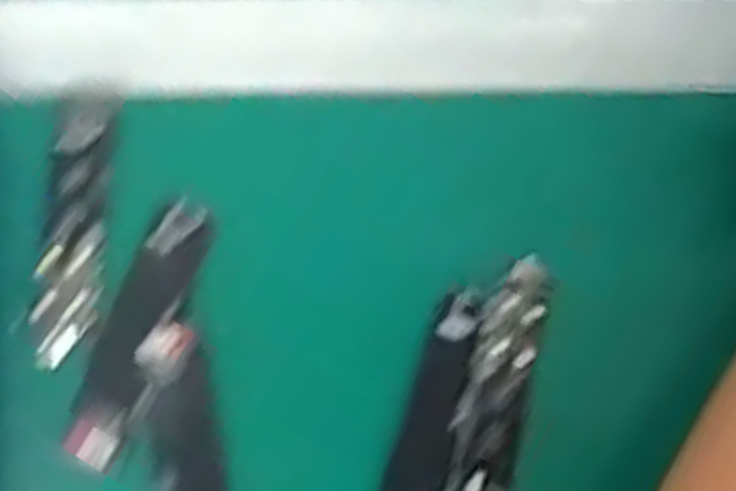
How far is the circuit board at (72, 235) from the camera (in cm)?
42.6
